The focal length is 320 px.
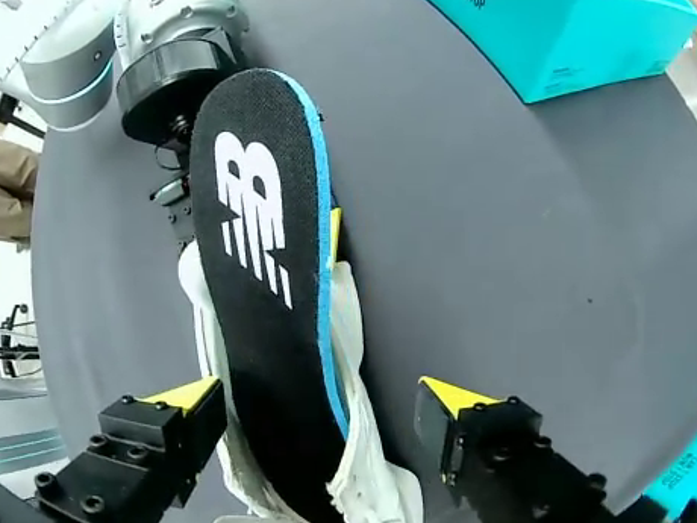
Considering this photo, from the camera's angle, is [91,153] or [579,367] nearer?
[579,367]

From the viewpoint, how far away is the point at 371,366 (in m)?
0.216

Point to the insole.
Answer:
[261, 258]

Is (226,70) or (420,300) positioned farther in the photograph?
(420,300)

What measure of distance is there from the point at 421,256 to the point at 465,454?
0.161 m

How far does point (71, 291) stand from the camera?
275mm

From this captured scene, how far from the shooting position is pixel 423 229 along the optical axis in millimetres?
227

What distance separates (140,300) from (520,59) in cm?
40.7

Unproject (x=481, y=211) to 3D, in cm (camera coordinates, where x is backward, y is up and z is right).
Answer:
(-22.3, 3.7, 10.0)

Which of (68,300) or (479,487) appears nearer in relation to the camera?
(479,487)

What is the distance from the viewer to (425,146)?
0.780 feet

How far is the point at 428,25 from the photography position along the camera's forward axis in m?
0.260

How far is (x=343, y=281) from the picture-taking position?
212mm

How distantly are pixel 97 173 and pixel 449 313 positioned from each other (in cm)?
42.1

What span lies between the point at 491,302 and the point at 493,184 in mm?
90

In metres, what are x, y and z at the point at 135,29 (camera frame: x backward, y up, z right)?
(-0.142, 0.167, -0.146)

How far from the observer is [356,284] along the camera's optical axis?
0.228 m

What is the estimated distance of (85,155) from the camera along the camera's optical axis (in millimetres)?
312
